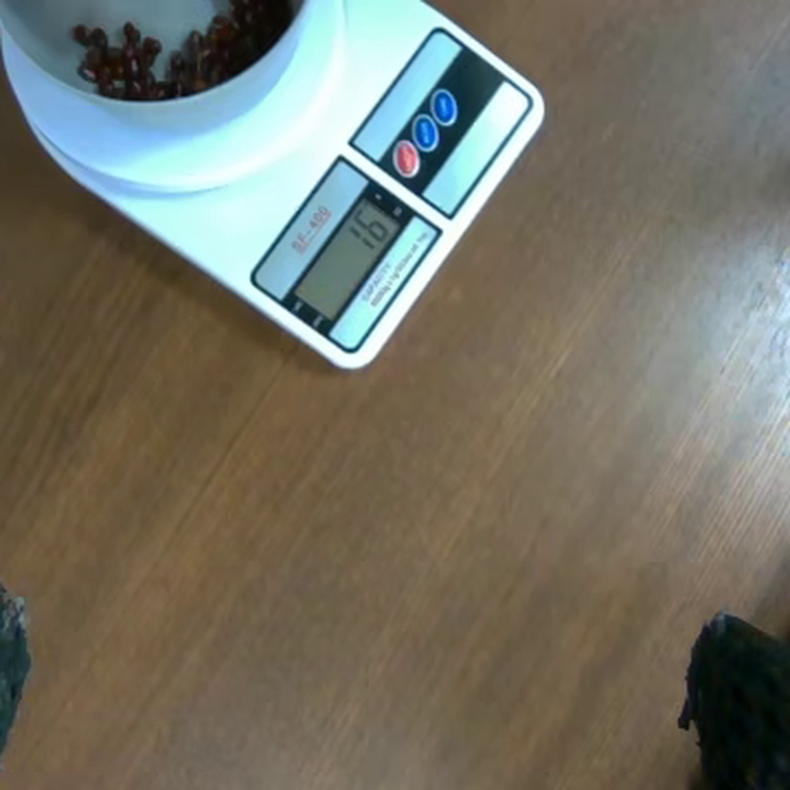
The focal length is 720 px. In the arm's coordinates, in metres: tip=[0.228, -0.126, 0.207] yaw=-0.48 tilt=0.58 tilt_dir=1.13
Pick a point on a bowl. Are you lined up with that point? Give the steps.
Bowl: pixel (229, 97)
Going straight down, the gripper lands at: (380, 533)
Gap right in the picture ≈ -0.055 m
Gap up in the picture ≈ 0.160 m
Picture right, in the arm's axes = (cos(yaw), sin(yaw)) = (cos(-0.48), sin(-0.48)) = (0.887, -0.462)
Picture up, in the arm's axes = (-sin(yaw), cos(yaw)) = (0.462, 0.887)
Move = gap right × picture right + gap up × picture up = -0.055 × (0.887, -0.462) + 0.160 × (0.462, 0.887) = (0.025, 0.167) m
Goal = tip + move = (0.228, -0.126) + (0.025, 0.167) = (0.253, 0.041) m
Length of the move = √(0.025² + 0.167²) = 0.169 m
Lined up (within 0.02 m)? 0.169 ≥ 0.02, so no
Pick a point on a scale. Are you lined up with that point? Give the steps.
Scale: pixel (317, 198)
Going straight down, the gripper lands at: (380, 533)
Gap right in the picture ≈ -0.028 m
Gap up in the picture ≈ 0.143 m
Picture right, in the arm's axes = (cos(yaw), sin(yaw)) = (cos(-0.48), sin(-0.48)) = (0.887, -0.462)
Picture up, in the arm's axes = (-sin(yaw), cos(yaw)) = (0.462, 0.887)
Move = gap right × picture right + gap up × picture up = -0.028 × (0.887, -0.462) + 0.143 × (0.462, 0.887) = (0.041, 0.140) m
Goal = tip + move = (0.228, -0.126) + (0.041, 0.140) = (0.269, 0.014) m
Length of the move = √(0.041² + 0.140²) = 0.146 m
Lined up (within 0.02 m)? 0.146 ≥ 0.02, so no
